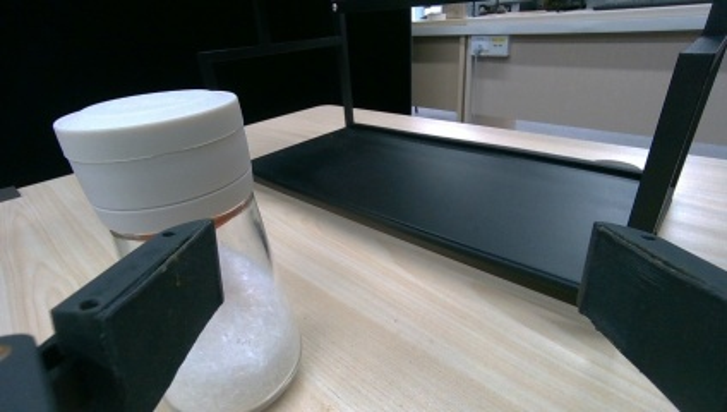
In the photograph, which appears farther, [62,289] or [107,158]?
[62,289]

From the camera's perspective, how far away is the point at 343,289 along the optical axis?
221mm

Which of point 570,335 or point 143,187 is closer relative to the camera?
point 143,187

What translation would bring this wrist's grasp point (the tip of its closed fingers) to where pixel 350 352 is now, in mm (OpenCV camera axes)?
(-15, 64, 66)

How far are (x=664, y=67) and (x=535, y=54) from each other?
42.2cm

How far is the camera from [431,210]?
0.299m

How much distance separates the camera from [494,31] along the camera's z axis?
4.959 ft

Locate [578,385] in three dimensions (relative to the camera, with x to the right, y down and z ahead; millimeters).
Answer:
(95, 79, 163)

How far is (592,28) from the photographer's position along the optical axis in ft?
4.322

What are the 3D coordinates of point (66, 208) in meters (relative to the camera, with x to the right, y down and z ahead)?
(-0.284, 0.002, 0.355)

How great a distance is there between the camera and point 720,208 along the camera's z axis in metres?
0.313

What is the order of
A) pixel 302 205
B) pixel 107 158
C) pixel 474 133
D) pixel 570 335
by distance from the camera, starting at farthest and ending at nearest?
pixel 474 133 → pixel 302 205 → pixel 570 335 → pixel 107 158

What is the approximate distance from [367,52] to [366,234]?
3.568 ft

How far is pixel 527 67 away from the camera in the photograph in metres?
1.514

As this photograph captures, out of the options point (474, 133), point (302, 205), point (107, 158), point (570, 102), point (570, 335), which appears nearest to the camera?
point (107, 158)

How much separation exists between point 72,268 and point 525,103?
5.466 ft

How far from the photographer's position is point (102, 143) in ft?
0.302

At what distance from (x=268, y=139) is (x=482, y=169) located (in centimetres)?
30.2

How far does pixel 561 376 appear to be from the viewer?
167 millimetres

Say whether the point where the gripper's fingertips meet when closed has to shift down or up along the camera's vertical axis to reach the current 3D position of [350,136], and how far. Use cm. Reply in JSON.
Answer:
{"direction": "up", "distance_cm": 9.6}

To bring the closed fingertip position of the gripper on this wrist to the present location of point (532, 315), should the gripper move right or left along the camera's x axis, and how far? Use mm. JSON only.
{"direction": "right", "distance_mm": 82}

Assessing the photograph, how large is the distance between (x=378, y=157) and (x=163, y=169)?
322mm

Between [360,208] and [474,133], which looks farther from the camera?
[474,133]

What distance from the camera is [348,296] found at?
216 mm

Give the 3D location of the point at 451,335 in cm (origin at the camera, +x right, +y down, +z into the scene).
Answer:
(4.5, 6.5, 18.6)

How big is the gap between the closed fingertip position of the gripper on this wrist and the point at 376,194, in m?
0.217

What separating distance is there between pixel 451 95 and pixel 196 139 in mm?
1807
